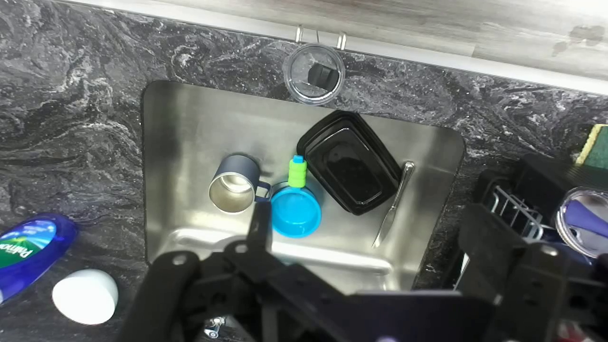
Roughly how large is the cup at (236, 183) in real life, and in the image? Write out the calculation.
True size ≈ 11.2 cm
Edge pixels: (225, 157), (247, 208)
Apparent size = √((247 - 225)² + (208 - 157)²) = 56 px
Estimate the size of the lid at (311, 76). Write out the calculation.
True size ≈ 8.7 cm
Edge pixels: (293, 96), (336, 52)
Apparent size = √((336 - 293)² + (96 - 52)²) = 62 px
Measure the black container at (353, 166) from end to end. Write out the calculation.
True size ≈ 21.4 cm
Edge pixels: (318, 122), (382, 202)
Apparent size = √((382 - 318)² + (202 - 122)²) = 102 px
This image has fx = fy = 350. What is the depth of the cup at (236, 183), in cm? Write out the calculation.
Depth = focal length × true size / apparent size = 350 × 11.2 / 56 = 70.0 cm
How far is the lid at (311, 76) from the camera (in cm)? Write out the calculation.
Depth = focal length × true size / apparent size = 350 × 8.7 / 62 = 49.1 cm
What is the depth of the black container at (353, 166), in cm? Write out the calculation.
Depth = focal length × true size / apparent size = 350 × 21.4 / 102 = 73.4 cm
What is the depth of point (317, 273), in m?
0.824
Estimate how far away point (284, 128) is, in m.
0.709
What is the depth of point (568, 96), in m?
0.525
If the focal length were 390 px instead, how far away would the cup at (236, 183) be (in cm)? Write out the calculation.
Depth = focal length × true size / apparent size = 390 × 11.2 / 56 = 78.0 cm
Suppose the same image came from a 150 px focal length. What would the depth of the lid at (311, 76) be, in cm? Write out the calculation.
Depth = focal length × true size / apparent size = 150 × 8.7 / 62 = 21.0 cm
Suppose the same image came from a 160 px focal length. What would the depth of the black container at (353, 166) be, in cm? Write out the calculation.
Depth = focal length × true size / apparent size = 160 × 21.4 / 102 = 33.6 cm
